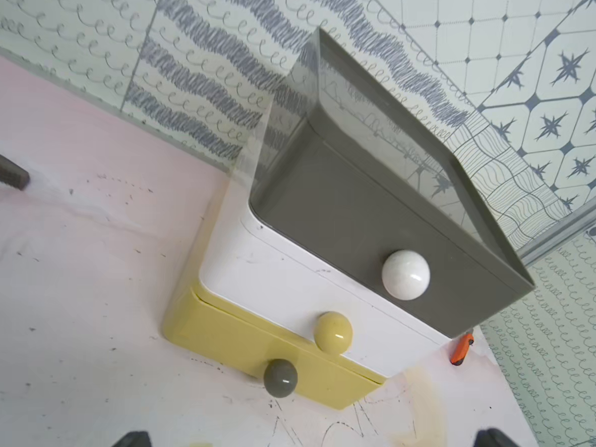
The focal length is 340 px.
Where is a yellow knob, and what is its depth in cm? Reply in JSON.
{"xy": [334, 329], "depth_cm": 23.8}
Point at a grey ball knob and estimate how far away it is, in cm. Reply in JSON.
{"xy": [280, 377], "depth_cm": 27.4}
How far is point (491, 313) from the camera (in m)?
0.251
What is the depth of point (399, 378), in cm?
45.2
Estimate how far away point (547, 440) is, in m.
0.652
